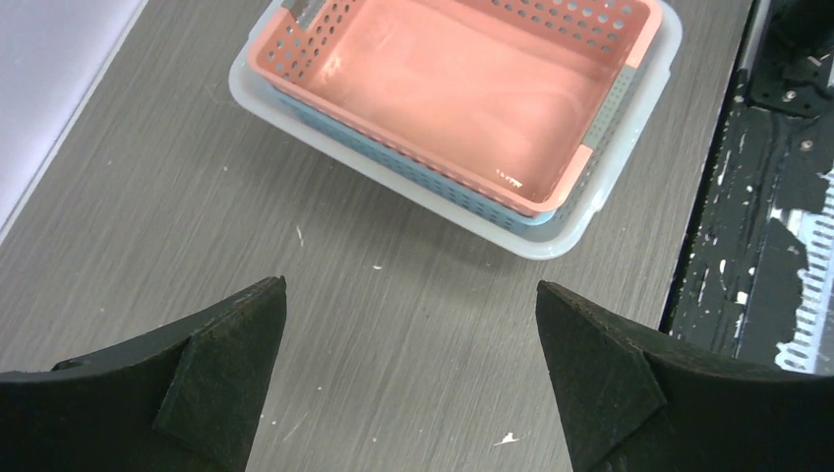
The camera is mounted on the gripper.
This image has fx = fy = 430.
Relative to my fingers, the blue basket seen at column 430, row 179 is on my right.
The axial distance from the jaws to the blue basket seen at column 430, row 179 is 7in.
